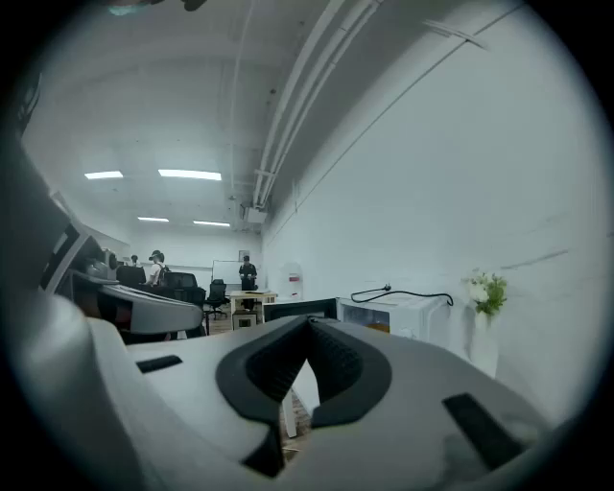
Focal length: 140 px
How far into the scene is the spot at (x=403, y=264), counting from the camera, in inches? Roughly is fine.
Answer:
28 in.
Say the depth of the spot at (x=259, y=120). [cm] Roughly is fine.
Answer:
Depth: 203 cm.
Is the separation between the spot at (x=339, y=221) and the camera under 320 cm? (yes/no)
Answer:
Yes.
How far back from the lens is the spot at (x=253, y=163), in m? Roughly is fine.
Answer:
I'd say 3.00 m.
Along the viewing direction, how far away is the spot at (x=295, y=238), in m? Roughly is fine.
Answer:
Estimated at 2.26 m.
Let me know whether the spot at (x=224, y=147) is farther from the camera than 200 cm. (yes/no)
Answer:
Yes.
